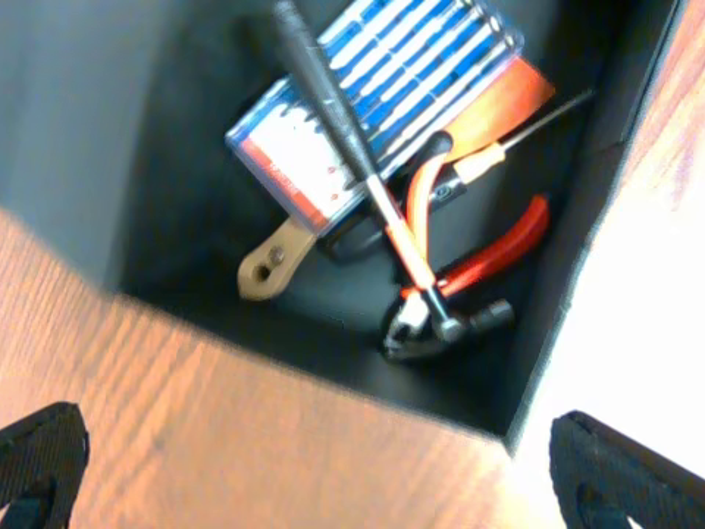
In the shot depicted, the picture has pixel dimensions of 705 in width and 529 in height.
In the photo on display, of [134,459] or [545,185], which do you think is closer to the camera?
[545,185]

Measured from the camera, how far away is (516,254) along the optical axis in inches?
9.40

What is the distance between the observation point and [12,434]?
7.2 cm

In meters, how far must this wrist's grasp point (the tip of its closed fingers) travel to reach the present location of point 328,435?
0.192

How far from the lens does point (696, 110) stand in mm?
227

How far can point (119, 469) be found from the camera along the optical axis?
309 mm

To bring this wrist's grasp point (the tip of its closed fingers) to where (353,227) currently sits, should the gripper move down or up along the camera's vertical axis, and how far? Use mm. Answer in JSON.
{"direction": "up", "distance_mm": 53}

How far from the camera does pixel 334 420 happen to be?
0.898ft

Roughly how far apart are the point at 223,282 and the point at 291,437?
0.328 feet

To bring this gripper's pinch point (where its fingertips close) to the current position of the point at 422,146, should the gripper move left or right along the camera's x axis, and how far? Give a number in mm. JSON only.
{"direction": "right", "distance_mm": 40}

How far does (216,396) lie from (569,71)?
26.2cm

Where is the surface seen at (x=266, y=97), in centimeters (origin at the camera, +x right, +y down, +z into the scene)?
(-4.3, -8.2, 23.3)

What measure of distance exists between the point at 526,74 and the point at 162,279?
203 mm

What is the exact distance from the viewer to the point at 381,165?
23.0 centimetres

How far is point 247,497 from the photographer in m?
0.289

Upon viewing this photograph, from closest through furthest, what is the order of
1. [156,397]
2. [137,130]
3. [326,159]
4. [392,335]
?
[137,130] → [326,159] → [392,335] → [156,397]

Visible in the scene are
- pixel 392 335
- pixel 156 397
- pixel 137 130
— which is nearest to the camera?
pixel 137 130

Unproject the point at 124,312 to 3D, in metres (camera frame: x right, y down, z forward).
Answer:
(-0.149, 0.031, 0.302)

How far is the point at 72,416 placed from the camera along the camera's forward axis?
0.288 feet

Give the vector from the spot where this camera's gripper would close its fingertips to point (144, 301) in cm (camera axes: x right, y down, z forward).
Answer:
(-8.7, -1.7, 11.6)

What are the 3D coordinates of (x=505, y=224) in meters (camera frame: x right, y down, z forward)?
(0.076, -0.020, 0.245)

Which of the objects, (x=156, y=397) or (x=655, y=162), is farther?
(x=156, y=397)

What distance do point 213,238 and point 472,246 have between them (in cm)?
14.3

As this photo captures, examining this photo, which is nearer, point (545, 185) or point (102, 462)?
point (545, 185)

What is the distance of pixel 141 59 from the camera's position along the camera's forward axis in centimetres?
20.1

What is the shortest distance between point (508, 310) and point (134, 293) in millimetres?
179

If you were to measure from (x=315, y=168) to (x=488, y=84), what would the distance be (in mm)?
90
